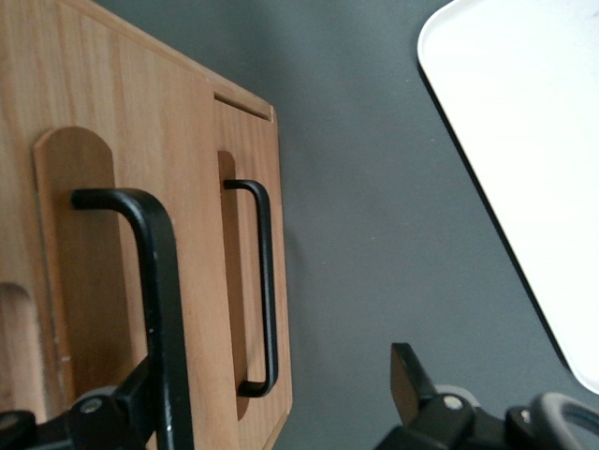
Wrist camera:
Query: the depth at point (493, 96)?
Result: Approx. 326 mm
Query: For the log: distance between the black bar handle at pixel (159, 308) and point (45, 133)?
Result: Approx. 76 mm
Query: the depth at the black bar handle at pixel (159, 308)?
Result: Approx. 124 mm
